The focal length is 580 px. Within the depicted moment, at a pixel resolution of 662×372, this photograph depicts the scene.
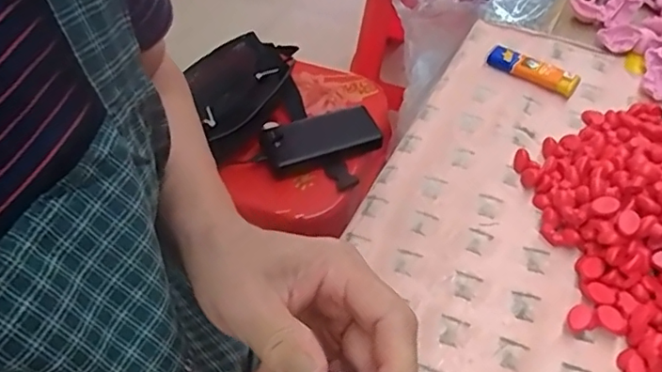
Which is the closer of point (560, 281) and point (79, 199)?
point (79, 199)

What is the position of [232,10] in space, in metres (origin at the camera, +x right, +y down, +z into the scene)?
(-0.399, -0.711, 2.333)

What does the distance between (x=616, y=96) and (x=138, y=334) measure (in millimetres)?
430

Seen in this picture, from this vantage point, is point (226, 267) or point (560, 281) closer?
point (226, 267)

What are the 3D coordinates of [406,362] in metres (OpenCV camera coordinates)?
(0.030, 0.071, 0.230)

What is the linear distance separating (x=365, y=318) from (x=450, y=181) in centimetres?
20.9

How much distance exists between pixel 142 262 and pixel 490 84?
13.93 inches

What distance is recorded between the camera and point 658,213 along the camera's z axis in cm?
36.5

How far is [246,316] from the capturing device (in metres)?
0.248

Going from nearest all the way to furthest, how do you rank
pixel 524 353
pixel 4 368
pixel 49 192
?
pixel 4 368 → pixel 49 192 → pixel 524 353

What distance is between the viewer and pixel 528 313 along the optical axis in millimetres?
364

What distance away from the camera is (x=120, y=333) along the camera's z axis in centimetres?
25.5

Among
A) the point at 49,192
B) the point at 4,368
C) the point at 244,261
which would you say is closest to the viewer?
the point at 4,368

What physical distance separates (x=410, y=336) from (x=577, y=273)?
0.634ft

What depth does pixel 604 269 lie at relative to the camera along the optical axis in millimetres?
369

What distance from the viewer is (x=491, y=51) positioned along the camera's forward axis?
52.8cm

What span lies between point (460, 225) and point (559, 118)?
0.486 feet

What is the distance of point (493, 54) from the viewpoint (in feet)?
1.719

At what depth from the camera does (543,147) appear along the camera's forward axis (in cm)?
44.2

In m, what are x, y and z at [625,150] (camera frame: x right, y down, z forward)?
(0.217, -0.026, 0.423)

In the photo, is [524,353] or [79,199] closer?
[79,199]

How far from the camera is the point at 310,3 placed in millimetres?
2331

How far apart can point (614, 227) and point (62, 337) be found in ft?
1.054
